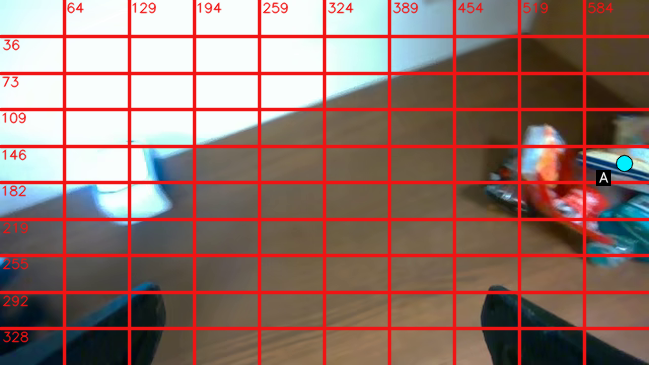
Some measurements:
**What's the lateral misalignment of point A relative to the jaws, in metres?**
It comes to 0.334 m right.

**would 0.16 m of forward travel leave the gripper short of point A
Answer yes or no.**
yes

